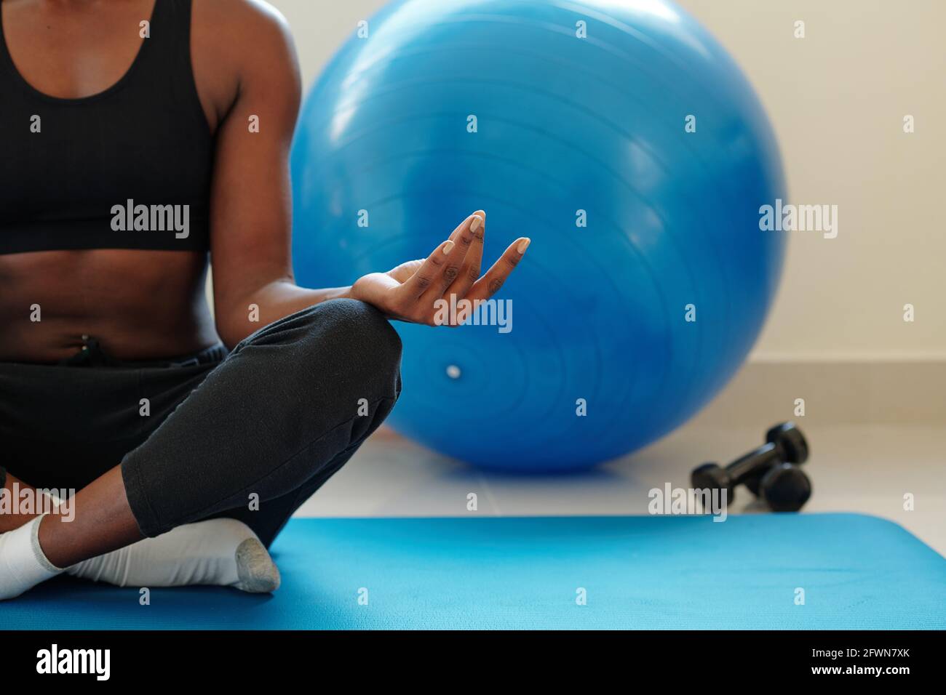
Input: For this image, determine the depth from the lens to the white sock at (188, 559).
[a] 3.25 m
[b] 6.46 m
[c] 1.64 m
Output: c
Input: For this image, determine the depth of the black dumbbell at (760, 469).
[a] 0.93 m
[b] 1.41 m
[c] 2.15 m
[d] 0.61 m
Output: c
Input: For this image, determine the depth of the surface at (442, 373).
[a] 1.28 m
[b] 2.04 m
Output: b
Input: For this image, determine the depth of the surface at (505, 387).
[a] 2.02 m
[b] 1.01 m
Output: a
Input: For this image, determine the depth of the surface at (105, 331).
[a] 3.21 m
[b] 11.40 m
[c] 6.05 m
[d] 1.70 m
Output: d
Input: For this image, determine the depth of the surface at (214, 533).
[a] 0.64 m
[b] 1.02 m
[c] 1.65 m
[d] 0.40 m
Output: c
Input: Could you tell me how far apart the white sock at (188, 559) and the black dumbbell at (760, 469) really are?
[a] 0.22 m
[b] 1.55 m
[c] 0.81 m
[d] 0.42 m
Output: c
